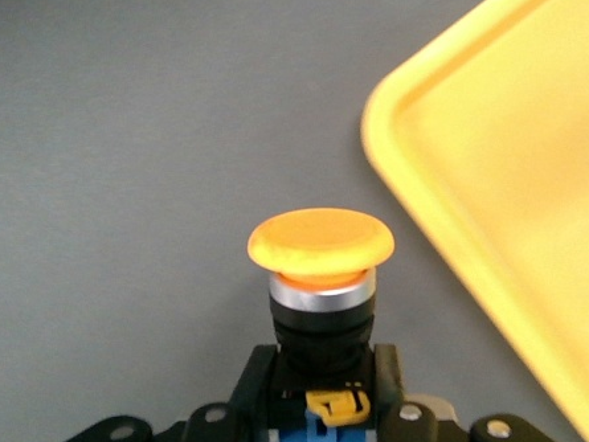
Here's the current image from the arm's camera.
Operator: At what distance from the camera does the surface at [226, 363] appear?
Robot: 35.5 cm
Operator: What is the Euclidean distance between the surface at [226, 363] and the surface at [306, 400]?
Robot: 22.8 cm
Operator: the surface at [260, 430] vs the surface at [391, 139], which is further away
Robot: the surface at [391, 139]
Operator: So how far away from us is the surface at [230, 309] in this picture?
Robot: 34.4 cm
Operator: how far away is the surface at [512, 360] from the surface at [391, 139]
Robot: 18.4 cm
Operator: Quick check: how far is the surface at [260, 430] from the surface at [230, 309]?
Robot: 21.2 cm
